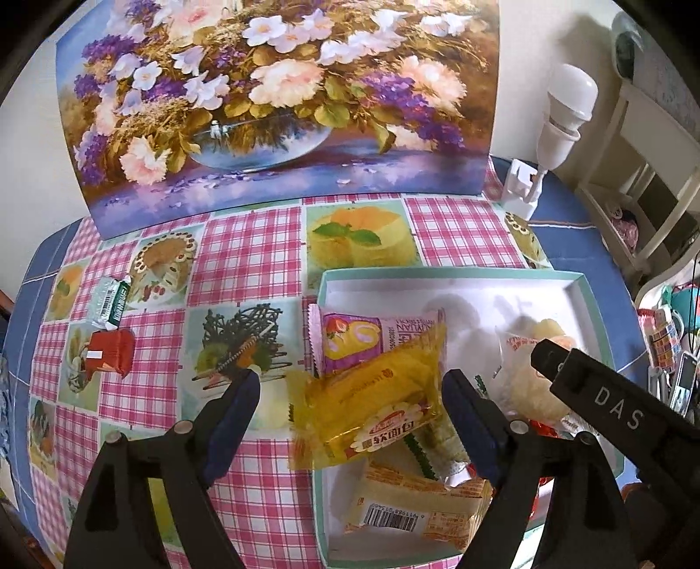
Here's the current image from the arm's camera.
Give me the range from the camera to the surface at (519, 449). It's 5.8 centimeters away.
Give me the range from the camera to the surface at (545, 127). It's 14.2 centimeters away.
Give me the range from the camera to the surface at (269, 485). It's 16.3 centimeters away.
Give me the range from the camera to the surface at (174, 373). It's 20.4 centimeters away.
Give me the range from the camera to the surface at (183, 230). It's 28.8 centimeters away.
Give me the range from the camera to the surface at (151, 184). It's 25.5 centimeters away.
